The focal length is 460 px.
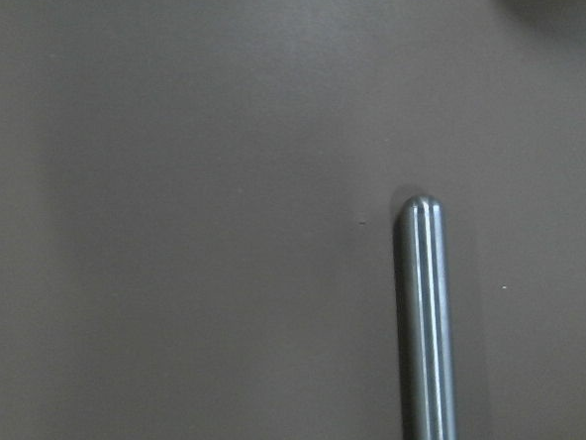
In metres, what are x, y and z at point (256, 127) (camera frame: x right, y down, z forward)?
(-0.021, -0.054, 0.268)

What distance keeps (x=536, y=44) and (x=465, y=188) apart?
100 millimetres

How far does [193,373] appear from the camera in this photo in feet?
0.859

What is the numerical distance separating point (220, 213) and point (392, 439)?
166 mm

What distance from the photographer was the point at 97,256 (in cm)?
26.2

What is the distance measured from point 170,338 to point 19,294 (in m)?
0.088

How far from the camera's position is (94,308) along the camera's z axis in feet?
0.856

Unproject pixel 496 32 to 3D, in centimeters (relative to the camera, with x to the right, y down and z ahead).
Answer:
(12.4, -11.4, 27.7)

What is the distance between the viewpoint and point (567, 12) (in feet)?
0.918

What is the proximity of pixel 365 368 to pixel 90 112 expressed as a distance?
0.216 metres

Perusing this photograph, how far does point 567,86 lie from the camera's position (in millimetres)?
278

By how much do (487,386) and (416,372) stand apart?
54mm

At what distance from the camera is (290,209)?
10.53 inches

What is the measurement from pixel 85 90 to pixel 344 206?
0.163 m

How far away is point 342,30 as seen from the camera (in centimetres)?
27.2

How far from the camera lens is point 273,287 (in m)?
0.265

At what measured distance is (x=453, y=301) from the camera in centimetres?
27.1

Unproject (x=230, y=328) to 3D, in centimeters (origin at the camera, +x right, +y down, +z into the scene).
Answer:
(-3.6, 6.2, 26.4)
